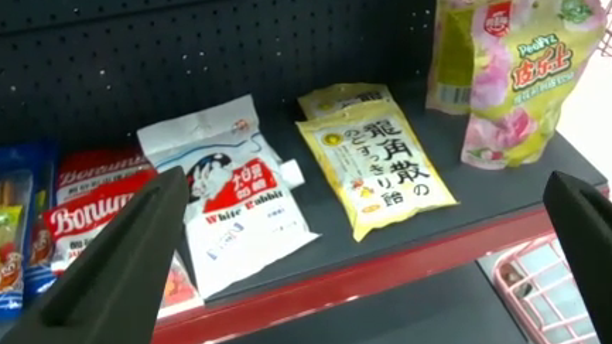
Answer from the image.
* **pixel column 465, row 261 distance to camera:** 531 mm.
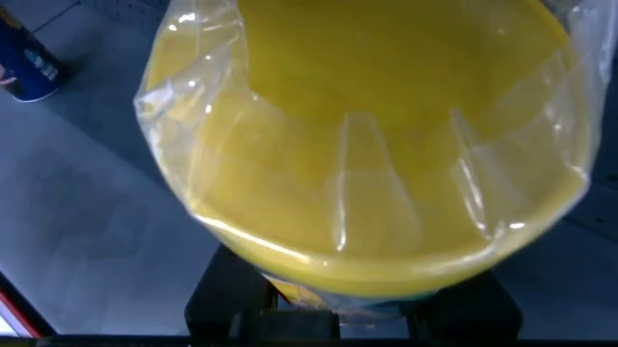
* **pixel column 59, row 181 distance to camera:** 301 mm.
